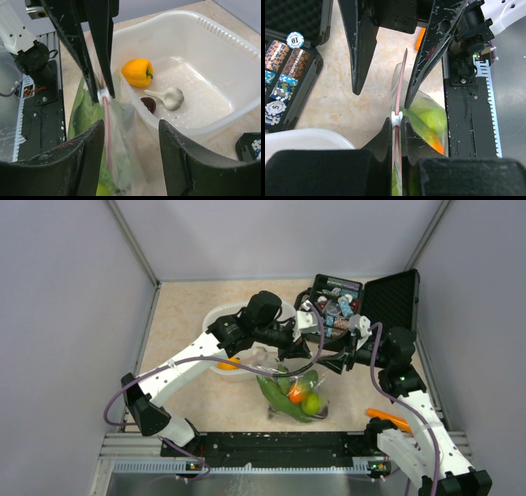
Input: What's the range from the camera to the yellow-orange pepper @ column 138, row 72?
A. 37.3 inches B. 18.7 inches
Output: B
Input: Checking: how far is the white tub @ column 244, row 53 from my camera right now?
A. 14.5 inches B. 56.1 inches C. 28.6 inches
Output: A
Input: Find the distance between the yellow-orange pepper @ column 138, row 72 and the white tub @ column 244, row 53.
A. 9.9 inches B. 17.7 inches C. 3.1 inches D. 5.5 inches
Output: A
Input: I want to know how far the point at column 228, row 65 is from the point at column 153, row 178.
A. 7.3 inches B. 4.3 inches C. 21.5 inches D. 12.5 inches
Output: D
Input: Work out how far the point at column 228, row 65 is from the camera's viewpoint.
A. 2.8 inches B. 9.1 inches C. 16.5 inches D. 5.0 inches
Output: C
